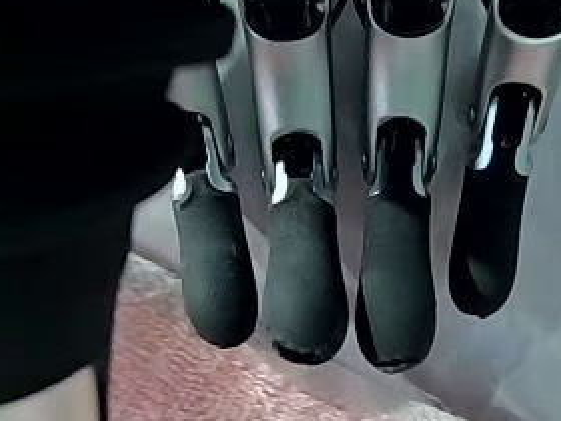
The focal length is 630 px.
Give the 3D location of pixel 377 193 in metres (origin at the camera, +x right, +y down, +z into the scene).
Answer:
(0.021, -0.004, 0.133)

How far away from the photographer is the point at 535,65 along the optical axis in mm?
117

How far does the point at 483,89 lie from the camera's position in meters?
0.128

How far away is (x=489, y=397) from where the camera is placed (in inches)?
7.84

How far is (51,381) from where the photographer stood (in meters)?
0.066

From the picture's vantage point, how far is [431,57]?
4.80 inches

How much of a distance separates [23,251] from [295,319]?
0.222ft

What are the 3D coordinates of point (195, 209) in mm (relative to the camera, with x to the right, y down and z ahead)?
(-17, 0, 134)

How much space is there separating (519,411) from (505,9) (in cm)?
14.0

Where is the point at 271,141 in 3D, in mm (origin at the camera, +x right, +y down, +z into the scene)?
(-2, -14, 132)

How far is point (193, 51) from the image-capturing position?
0.065 meters

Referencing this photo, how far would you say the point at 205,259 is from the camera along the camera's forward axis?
0.129 meters

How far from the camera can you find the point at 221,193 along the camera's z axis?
0.137 metres

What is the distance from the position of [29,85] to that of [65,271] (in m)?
0.018

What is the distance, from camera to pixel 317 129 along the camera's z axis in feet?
0.426
